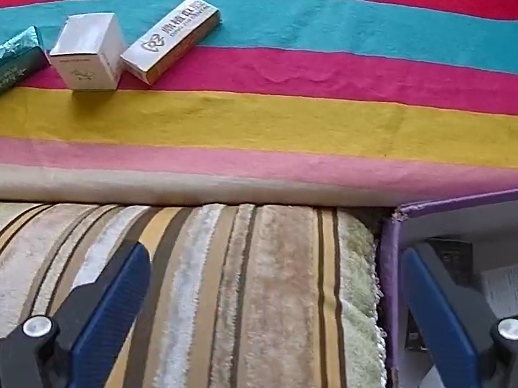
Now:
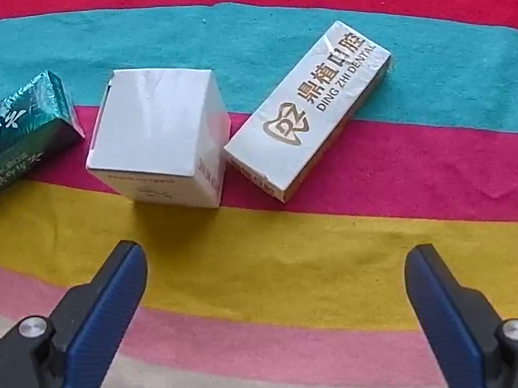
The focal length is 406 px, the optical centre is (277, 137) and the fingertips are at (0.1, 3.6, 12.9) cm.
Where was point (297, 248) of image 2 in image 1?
[152, 106]
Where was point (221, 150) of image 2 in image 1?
[119, 57]
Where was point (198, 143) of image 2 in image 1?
[102, 46]
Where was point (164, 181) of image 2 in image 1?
[85, 61]
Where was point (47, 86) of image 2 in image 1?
[32, 33]
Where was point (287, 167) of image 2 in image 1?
[149, 62]
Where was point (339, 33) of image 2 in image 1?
[191, 1]
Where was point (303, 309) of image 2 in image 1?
[151, 136]
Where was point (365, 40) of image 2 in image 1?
[205, 3]
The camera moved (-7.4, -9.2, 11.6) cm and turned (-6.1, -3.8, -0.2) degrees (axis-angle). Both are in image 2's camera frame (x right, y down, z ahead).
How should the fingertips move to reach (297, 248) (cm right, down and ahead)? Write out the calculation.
In image 1: (152, 106)
Lens distortion: small
Corrected for the turn = (152, 106) rotated by (6.1, 3.8, 0.2) degrees = (180, 63)
Shift in y = 63 - 248 = -185 px
Pixels from centre = 63 - 137 = -74 px
Depth = (focal length × move down - pixels from centre × move ahead) / shift = (406 × (-9.2) - (-74) × 11.6) / (-185) = (-3735.2 - (-858.4)) / (-185) = -2876.8 / (-185) = 15.6 cm
Right of the camera = (x - centre x) × depth / focal length = (297 - 277) × 15.6 / 406 = 0.8 cm
Down from the camera = (y - centre y) × depth / focal length = (248 - 137) × 15.6 / 406 = 4.3 cm
Offset = (right, down, depth) - fingertips = (0.8, 4.3, 15.6) - (0.1, 3.6, 12.9) = (0.7, 0.7, 2.7) cm
Between the fingers? no
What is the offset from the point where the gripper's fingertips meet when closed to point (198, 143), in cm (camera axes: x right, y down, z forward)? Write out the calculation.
In image 1: (102, 46)
Lens distortion: too large to triangulate
Depth ≈ 12.8 cm
Right of the camera = (x - centre x) × depth / focal length = (198 - 277) × 12.8 / 406 = -2.5 cm
Down from the camera = (y - centre y) × depth / focal length = (143 - 137) × 12.8 / 406 = 0.2 cm
Offset = (right, down, depth) - fingertips = (-2.5, 0.2, 12.8) - (0.1, 3.6, 12.9) = (-2.6, -3.4, -0.1) cm
Between the fingers? no
